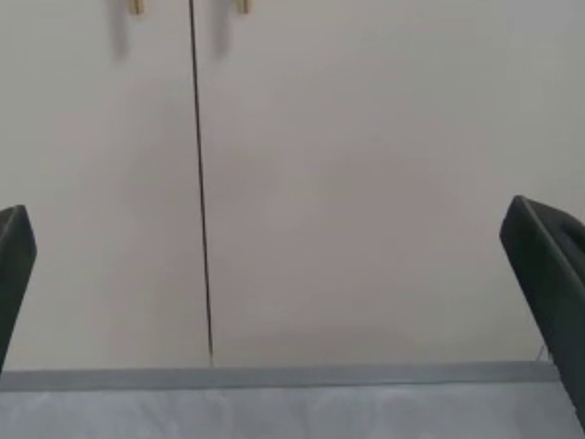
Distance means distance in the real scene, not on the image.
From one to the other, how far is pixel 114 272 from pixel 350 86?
30.4 cm

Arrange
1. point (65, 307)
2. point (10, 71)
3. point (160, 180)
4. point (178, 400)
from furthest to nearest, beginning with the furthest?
point (178, 400) → point (65, 307) → point (160, 180) → point (10, 71)

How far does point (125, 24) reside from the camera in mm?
493

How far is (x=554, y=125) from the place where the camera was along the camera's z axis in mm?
593

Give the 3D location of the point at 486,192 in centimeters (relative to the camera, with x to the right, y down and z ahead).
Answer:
(18.2, -2.5, 63.1)

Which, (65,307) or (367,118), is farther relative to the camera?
(65,307)

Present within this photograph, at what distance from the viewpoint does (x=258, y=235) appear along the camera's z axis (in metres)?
0.636

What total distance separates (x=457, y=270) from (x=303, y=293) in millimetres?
164

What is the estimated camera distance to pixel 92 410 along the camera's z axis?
81.0 cm

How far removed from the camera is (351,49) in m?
0.527

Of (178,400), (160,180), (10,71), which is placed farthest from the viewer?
(178,400)

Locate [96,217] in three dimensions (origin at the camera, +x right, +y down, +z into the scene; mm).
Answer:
(-193, -1, 604)

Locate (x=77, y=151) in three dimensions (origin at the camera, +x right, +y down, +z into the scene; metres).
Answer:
(-0.195, -0.061, 0.557)

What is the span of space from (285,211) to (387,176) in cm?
10.1

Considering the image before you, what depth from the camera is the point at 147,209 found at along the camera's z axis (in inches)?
23.78

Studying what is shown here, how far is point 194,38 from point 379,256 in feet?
0.972

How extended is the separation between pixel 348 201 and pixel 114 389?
44.2 centimetres

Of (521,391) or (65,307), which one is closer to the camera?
(65,307)

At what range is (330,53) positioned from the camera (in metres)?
0.528

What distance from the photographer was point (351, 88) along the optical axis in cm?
54.9

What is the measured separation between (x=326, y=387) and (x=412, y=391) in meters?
0.116

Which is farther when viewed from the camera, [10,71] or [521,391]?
[521,391]

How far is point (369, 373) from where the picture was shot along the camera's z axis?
0.860 metres
